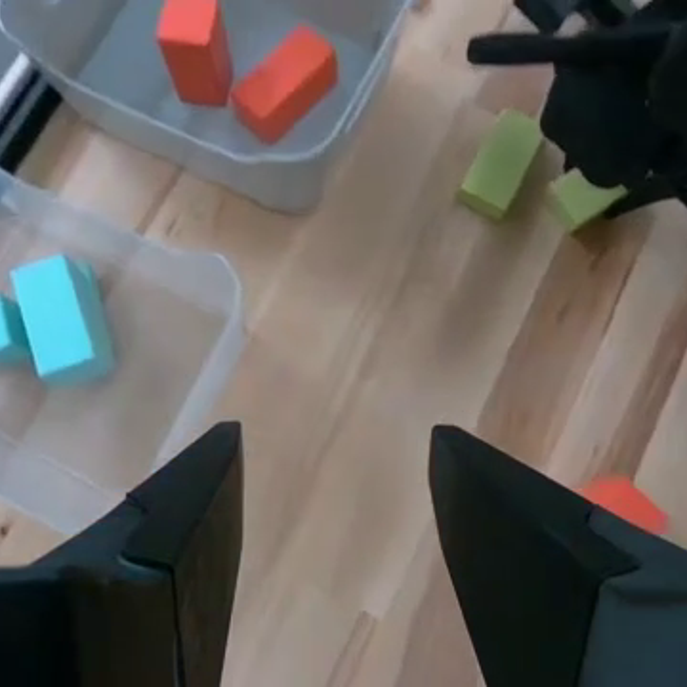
(1) Next: overall length of the blue block located at 58,296.
Solution: Roughly 66 millimetres
(2) How far would I have to move to get from the blue block located at 58,296 to the lime green block located at 499,168 in a straight line?
Solution: Roughly 252 millimetres
(3) What does the blue block located at 58,296 measure across?
Solution: Roughly 41 millimetres
(4) I want to know how far the lime green block located at 499,168 is from the camera.
Solution: Roughly 353 millimetres
(5) Measure the width of the lime green block located at 499,168 from the image.
Solution: Roughly 28 millimetres
